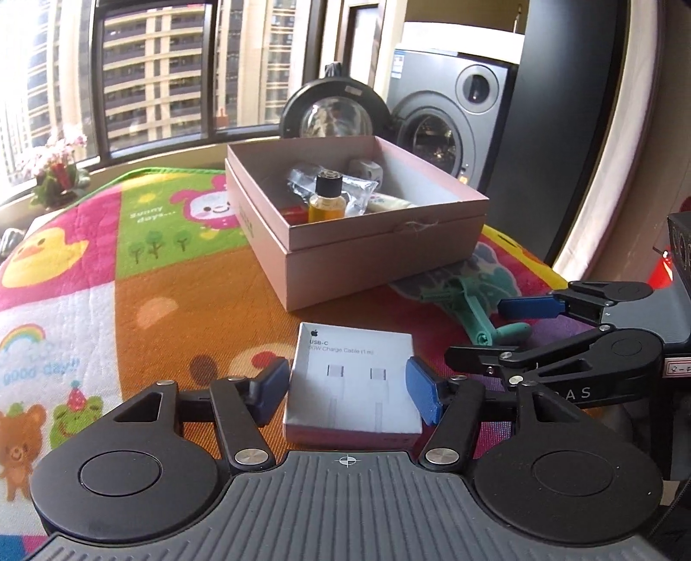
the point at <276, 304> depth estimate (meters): 0.229
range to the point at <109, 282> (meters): 0.220
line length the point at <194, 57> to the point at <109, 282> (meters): 1.844
